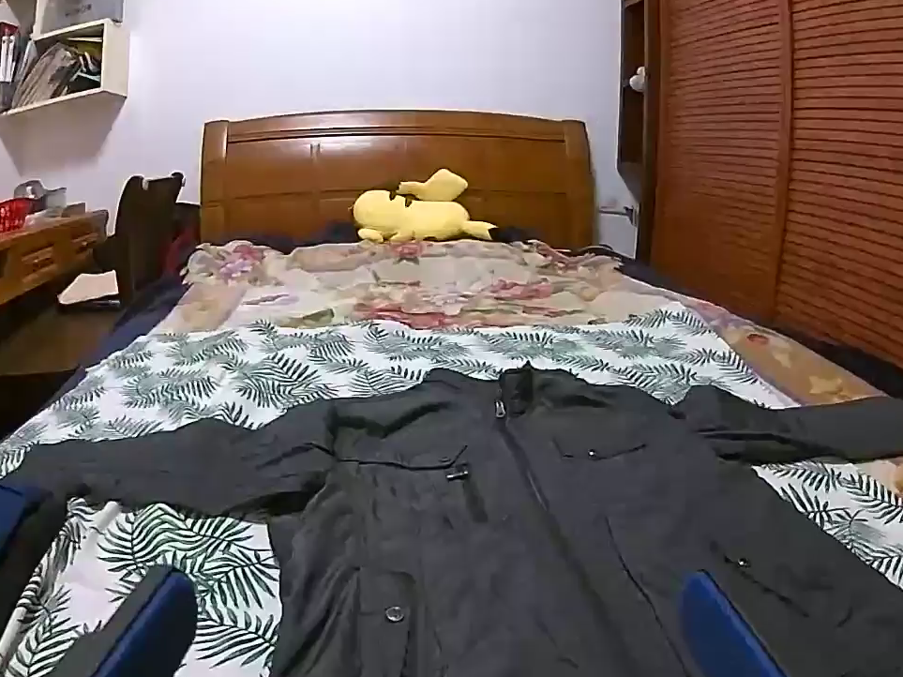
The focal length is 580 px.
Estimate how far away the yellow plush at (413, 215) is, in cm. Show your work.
Real size: about 37.6 cm
Opposite edges: (353, 215), (468, 215)
Size in the image = 468 - 353 = 115 px
Distance = focal length * real size / size in the image = 580 * 37.6 / 115 = 189.6 cm
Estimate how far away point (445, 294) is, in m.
1.460
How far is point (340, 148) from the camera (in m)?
1.886
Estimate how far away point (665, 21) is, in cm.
150.1
